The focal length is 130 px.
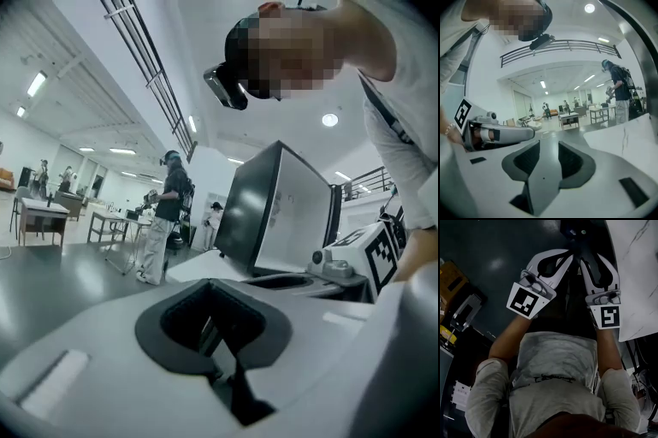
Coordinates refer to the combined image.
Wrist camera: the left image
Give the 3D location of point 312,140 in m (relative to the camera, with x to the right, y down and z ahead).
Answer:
(4.228, -3.459, 4.569)

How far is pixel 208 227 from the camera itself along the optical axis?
3844mm

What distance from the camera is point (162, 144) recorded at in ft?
8.901

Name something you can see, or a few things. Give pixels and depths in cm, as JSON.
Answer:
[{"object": "fridge", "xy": [282, 214], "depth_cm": 69.8}, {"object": "headset", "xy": [171, 155], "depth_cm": 142.5}]

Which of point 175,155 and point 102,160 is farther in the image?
point 102,160

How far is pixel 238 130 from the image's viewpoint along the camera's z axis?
567.0 centimetres

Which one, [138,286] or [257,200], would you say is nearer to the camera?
[257,200]

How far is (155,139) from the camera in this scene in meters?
2.546

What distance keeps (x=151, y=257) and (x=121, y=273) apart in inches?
19.66

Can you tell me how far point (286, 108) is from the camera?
144.51 inches

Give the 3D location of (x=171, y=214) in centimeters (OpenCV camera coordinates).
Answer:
(-54.5, -5.3, 141.5)

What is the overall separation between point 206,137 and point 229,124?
1.391 metres

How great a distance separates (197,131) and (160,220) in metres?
6.078

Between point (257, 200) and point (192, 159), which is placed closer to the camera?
point (257, 200)

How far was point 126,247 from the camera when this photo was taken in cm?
218.6

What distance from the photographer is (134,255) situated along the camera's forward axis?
1.988 metres

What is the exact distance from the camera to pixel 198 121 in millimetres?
4876

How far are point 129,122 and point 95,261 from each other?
3149 mm
